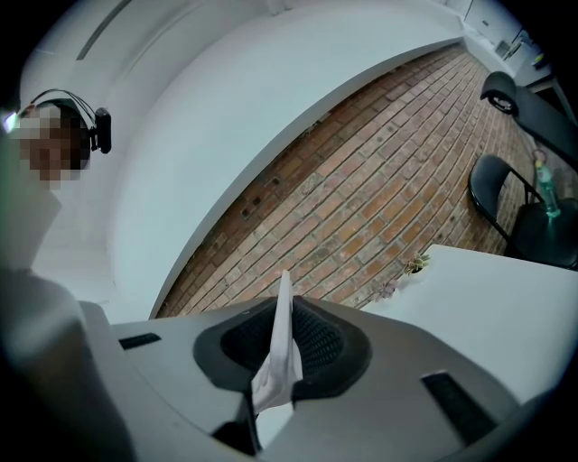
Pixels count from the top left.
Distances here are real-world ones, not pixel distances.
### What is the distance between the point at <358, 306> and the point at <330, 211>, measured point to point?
approx 40.9 cm

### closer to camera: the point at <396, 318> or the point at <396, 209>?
The point at <396, 318>, by the look of it.

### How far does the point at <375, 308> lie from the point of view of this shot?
I'd say 40.4 cm.

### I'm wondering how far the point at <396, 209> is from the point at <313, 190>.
Estimated: 34.1 cm.

